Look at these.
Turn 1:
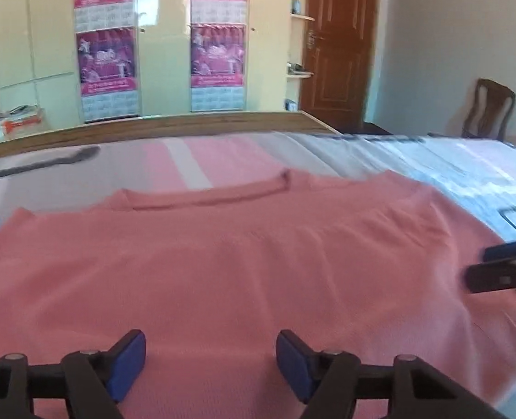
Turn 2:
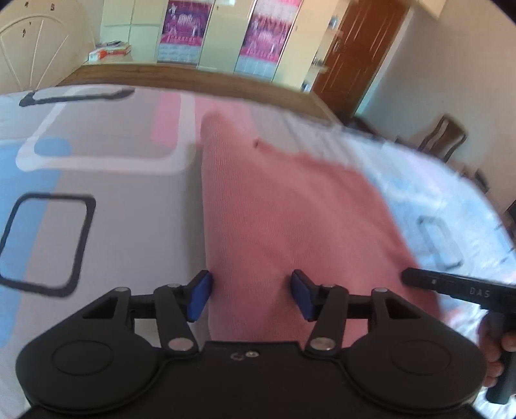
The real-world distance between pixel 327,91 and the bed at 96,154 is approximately 11.0 ft.
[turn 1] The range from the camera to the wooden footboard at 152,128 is 5.5 ft.
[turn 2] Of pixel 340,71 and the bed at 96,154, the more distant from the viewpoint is pixel 340,71.
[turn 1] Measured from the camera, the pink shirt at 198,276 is 0.7 ft away.
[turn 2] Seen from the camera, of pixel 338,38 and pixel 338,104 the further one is pixel 338,104.
